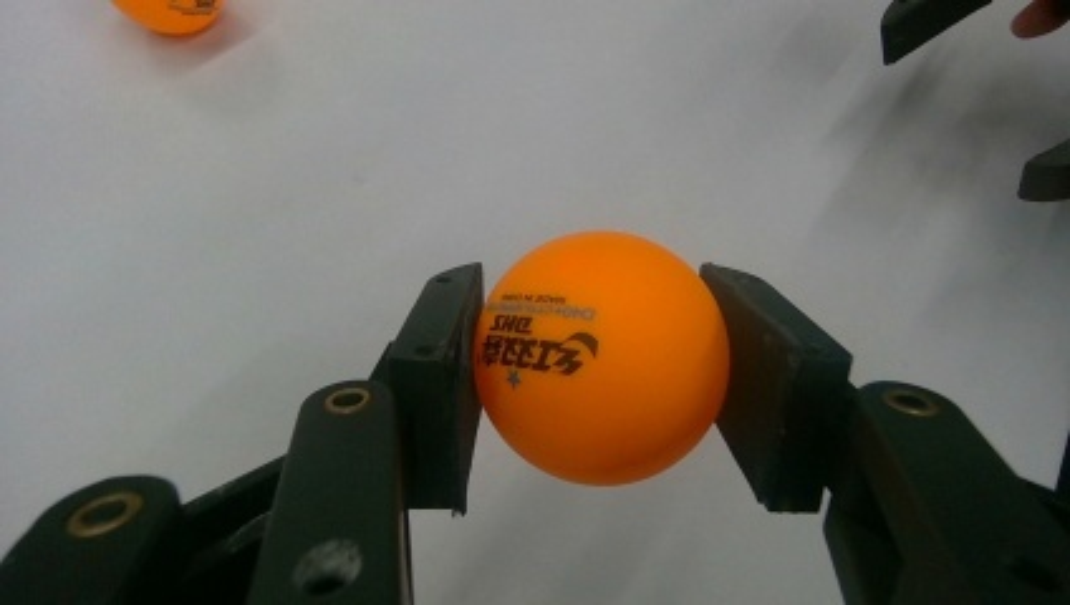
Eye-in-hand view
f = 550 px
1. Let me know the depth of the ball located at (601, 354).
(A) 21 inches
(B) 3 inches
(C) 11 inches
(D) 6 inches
B
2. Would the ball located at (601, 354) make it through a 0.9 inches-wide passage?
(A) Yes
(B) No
B
